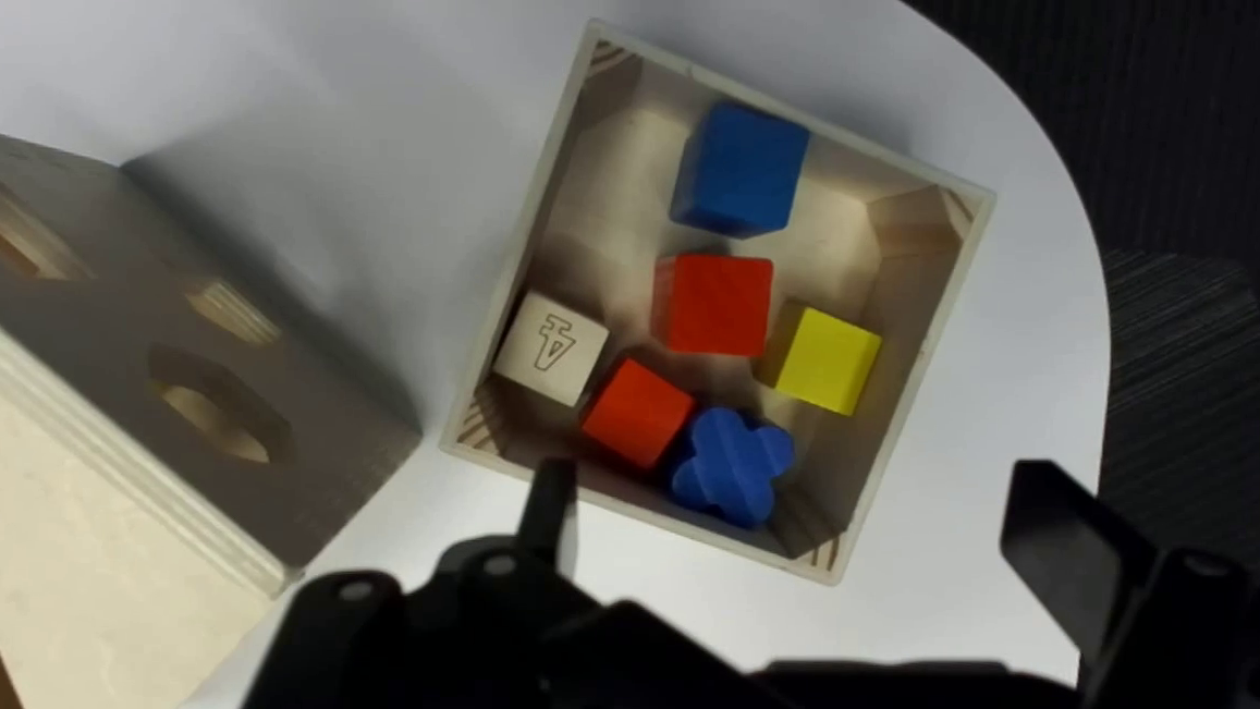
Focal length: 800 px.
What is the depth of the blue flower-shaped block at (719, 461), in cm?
26.4
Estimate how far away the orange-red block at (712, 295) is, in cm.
23.7
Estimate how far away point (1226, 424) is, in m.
1.148
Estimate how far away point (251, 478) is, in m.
0.181
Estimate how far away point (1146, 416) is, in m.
1.137
